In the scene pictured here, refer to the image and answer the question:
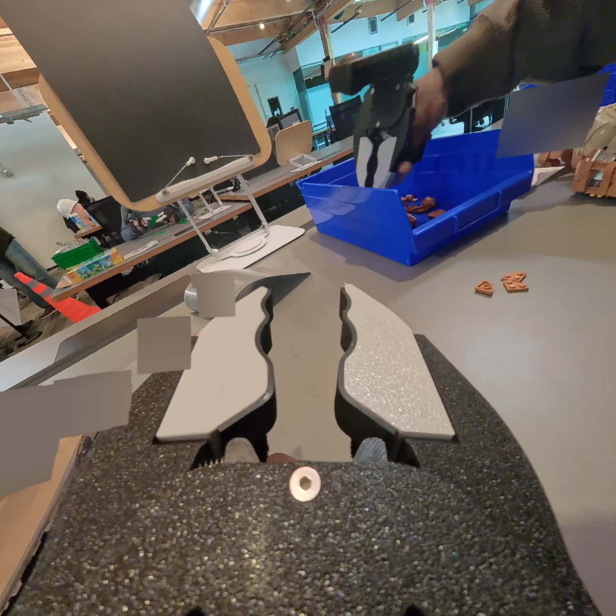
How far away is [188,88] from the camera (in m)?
0.491

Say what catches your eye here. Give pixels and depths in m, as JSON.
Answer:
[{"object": "white stand", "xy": [250, 246], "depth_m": 0.559}, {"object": "blue bin", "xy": [466, 206], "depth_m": 0.310}, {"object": "dark board", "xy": [133, 100], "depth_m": 0.453}]

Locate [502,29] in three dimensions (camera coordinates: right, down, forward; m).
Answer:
(0.225, -0.321, 0.298)

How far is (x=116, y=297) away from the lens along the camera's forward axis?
102.55 inches

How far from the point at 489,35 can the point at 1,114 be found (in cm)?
740.7

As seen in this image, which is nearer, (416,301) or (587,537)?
(587,537)

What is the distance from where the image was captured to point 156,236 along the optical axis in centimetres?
178.4

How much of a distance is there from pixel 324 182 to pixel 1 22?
5.710m

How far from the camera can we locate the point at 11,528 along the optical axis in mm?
197

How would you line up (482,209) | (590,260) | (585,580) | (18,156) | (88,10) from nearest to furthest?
(585,580), (590,260), (482,209), (88,10), (18,156)

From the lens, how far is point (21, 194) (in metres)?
4.941

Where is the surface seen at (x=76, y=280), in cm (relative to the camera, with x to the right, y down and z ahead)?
(-126.5, -15.1, 141.1)

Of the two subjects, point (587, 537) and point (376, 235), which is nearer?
point (587, 537)

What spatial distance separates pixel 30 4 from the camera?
0.398 metres

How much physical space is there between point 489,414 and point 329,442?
144 mm

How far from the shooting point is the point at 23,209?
4986 mm

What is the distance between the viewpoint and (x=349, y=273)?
0.370m

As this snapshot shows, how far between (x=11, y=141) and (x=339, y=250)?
24.957 feet
